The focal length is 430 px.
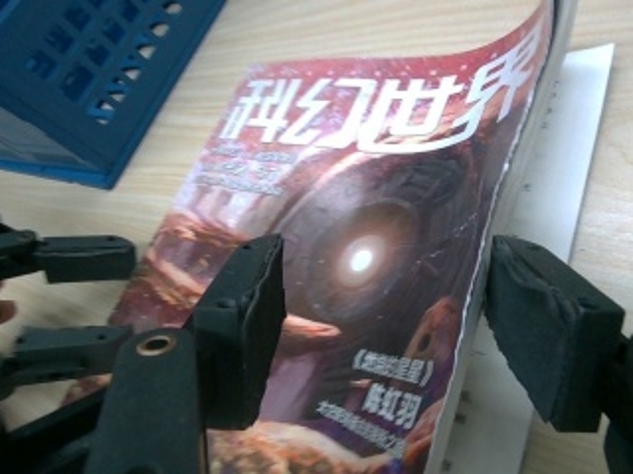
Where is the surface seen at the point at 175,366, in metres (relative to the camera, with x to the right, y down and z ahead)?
(-0.020, 0.019, 0.063)

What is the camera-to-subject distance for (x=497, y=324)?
0.295 ft

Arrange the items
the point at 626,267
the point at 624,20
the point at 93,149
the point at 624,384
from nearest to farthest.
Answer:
1. the point at 624,384
2. the point at 626,267
3. the point at 624,20
4. the point at 93,149

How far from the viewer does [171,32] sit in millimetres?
292

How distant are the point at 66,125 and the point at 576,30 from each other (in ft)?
0.851

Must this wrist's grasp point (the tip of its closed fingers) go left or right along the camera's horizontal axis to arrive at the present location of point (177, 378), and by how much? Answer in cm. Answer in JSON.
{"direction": "left", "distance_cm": 3.6}

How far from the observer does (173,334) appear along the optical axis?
0.229ft

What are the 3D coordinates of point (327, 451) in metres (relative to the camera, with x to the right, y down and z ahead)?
(0.004, 0.068, 0.135)

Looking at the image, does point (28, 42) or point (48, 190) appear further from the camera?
point (48, 190)

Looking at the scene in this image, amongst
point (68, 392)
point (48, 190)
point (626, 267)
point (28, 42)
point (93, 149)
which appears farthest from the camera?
point (48, 190)

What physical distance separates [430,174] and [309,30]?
141 millimetres

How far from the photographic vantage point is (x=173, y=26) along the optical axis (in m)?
0.292

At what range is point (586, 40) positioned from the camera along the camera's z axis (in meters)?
0.164

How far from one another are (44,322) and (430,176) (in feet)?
0.716

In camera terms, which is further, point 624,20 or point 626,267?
point 624,20

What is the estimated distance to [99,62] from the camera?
265 millimetres

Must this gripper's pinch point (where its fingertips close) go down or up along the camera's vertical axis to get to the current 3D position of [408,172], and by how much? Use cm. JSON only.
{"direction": "up", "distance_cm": 3.3}

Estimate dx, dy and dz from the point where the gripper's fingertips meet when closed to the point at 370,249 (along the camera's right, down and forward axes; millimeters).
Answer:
(4, -2, 53)

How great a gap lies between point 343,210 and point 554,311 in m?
0.116

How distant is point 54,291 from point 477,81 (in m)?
0.248

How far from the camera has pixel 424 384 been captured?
127mm

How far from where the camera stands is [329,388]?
14.5 centimetres

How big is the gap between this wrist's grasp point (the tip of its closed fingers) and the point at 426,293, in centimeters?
3.7

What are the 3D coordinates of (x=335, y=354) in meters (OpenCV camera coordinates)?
(0.007, 0.041, 0.150)

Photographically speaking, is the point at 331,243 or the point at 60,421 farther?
the point at 331,243

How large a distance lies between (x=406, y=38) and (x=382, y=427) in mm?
182

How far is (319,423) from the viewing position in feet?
0.460
